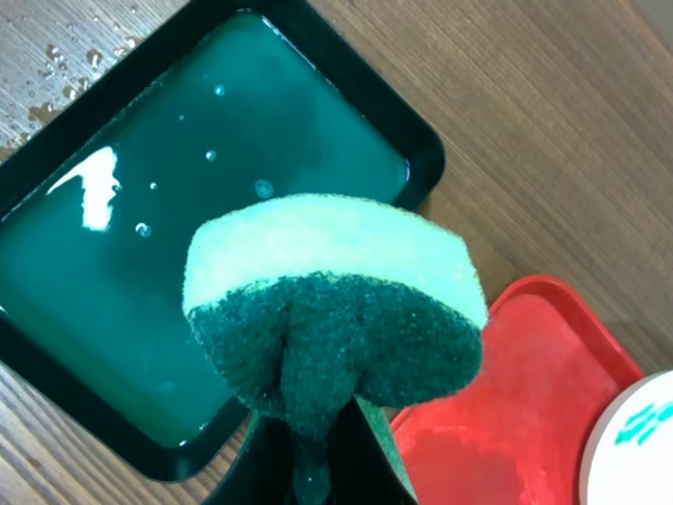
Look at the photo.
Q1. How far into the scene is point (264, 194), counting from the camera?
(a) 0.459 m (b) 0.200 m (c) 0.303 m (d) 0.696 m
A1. (c)

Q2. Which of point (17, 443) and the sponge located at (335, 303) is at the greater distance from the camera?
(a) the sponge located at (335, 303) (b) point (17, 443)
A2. (b)

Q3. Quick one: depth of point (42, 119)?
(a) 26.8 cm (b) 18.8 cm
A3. (a)

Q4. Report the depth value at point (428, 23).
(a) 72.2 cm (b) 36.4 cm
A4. (b)

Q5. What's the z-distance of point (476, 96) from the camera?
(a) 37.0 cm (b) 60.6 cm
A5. (a)

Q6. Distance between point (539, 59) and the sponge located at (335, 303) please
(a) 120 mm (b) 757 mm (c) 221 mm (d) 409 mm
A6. (d)

